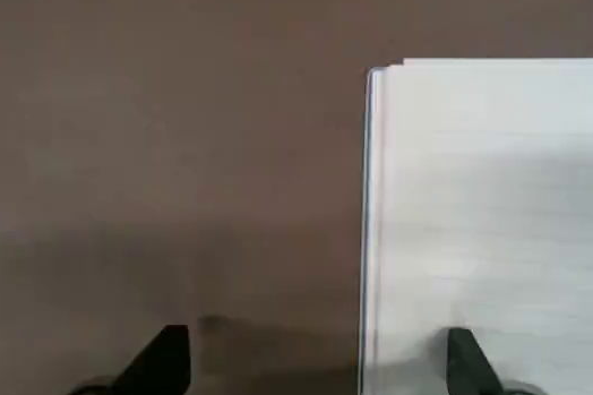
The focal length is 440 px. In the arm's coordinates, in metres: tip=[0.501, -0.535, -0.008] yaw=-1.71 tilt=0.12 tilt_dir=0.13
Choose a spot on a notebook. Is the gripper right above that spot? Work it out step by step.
Notebook: at (534, 187)
Going straight down, the gripper lands at: (320, 333)
Error right in the picture ≈ 0.069 m
Error up in the picture ≈ 0.052 m
Picture right, in the arm's axes = (cos(yaw), sin(yaw)) = (cos(-1.71), sin(-1.71)) = (-0.139, -0.990)
Picture up, in the arm's axes = (-sin(yaw), cos(yaw)) = (0.990, -0.139)
Move = error right × picture right + error up × picture up = 0.069 × (-0.139, -0.990) + 0.052 × (0.990, -0.139) = (0.042, -0.076) m
Target = tip + move = (0.501, -0.535) + (0.042, -0.076) = (0.543, -0.611) m
Distance to move = √(0.042² + (-0.076)²) = 0.087 m
Lined up (within 0.02 m)? 0.087 ≥ 0.02, so no
